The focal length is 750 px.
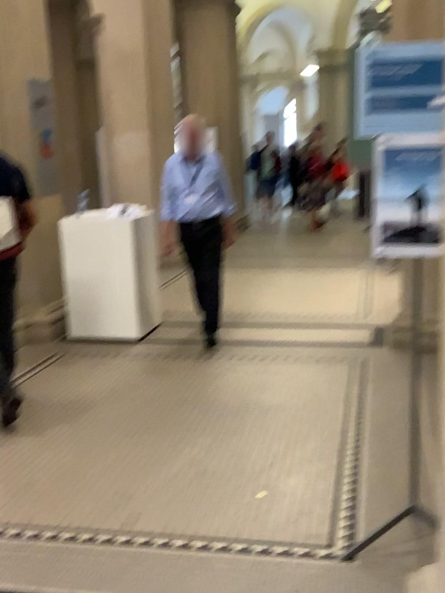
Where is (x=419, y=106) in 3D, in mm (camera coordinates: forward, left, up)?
(2544, -671, 646)

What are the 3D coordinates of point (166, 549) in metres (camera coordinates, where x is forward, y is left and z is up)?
(2.83, 0.21, -0.95)

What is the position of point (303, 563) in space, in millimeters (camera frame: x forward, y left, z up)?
(2686, -293, -959)

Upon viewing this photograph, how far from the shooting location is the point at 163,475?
3503mm

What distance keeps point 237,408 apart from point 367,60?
92.9 inches

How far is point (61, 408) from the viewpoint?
4.48 m

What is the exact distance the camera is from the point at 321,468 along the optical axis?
350 cm

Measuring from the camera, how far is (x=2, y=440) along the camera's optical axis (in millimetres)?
4005

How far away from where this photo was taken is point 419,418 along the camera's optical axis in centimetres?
398

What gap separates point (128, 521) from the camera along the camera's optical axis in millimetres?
3070

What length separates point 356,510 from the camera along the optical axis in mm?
3062

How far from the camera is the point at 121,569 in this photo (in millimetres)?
2700

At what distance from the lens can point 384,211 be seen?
263cm
